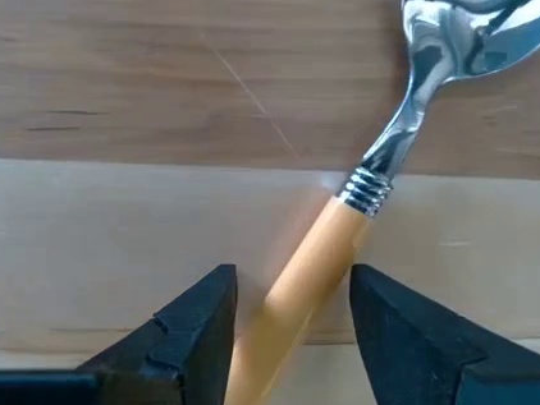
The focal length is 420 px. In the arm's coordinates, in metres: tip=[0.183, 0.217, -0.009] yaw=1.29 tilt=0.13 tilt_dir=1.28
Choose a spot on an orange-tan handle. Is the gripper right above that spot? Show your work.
Orange-tan handle: at (320, 261)
Where the gripper would land: (299, 281)
Gap right in the picture ≈ 0.006 m
Gap up in the picture ≈ 0.006 m
Picture right, in the arm's axes = (cos(yaw), sin(yaw)) = (cos(1.29), sin(1.29)) = (0.277, 0.961)
Picture up, in the arm's axes = (-sin(yaw), cos(yaw)) = (-0.961, 0.277)
Move = gap right * picture right + gap up * picture up = 0.006 * (0.277, 0.961) + 0.006 * (-0.961, 0.277) = (-0.004, 0.007) m
Target = tip + move = (0.183, 0.217) + (-0.004, 0.007) = (0.179, 0.224) m
Distance to move = sqrt((-0.004)^2 + 0.007^2) = 0.008 m
Lined up (within 0.02 m)? 0.008 < 0.02, so yes
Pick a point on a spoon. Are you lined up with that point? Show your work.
Spoon: at (479, 23)
Where the gripper would land: (299, 281)
Gap right in the picture ≈ 0.043 m
Gap up in the picture ≈ 0.063 m
Picture right, in the arm's axes = (cos(yaw), sin(yaw)) = (cos(1.29), sin(1.29)) = (0.277, 0.961)
Picture up, in the arm's axes = (-sin(yaw), cos(yaw)) = (-0.961, 0.277)
Move = gap right * picture right + gap up * picture up = 0.043 * (0.277, 0.961) + 0.063 * (-0.961, 0.277) = (-0.049, 0.059) m
Target = tip + move = (0.183, 0.217) + (-0.049, 0.059) = (0.134, 0.276) m
Distance to move = sqrt((-0.049)^2 + 0.059^2) = 0.077 m
Lined up (within 0.02 m)? 0.077 >= 0.02, so no
